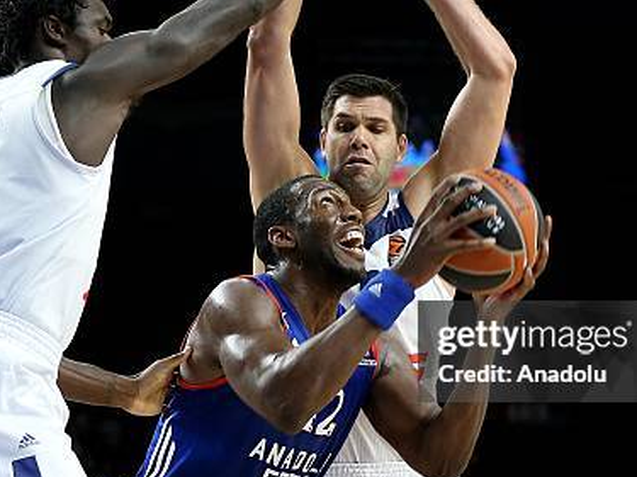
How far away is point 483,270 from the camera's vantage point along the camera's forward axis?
3458 millimetres

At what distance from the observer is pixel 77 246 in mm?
3549

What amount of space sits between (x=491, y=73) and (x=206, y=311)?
1.73m

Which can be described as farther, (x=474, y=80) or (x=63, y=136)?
(x=474, y=80)

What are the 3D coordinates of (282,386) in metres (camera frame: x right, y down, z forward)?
(-0.08, 0.35, 3.42)

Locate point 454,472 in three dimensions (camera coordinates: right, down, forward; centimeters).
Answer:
(38, 65, 402)

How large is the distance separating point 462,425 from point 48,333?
1153 mm

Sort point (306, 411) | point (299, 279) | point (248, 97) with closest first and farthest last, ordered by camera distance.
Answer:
point (306, 411) < point (299, 279) < point (248, 97)

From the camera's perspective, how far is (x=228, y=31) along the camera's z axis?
12.3ft

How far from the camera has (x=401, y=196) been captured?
5100 mm

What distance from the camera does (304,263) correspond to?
4.00m

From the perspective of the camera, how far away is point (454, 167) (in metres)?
5.07

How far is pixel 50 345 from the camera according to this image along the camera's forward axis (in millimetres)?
3540

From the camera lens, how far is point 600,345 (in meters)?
15.5

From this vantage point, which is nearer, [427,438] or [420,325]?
[427,438]

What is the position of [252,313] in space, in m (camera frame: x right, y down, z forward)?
(-0.17, 0.19, 3.76)

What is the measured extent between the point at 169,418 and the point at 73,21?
112 cm

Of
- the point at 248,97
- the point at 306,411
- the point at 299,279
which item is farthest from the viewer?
the point at 248,97

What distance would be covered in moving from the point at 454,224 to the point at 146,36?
976mm

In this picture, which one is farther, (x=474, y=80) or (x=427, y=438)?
(x=474, y=80)

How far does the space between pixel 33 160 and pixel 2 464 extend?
0.74 metres

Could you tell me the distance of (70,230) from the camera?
139 inches

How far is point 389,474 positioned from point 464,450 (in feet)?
2.44
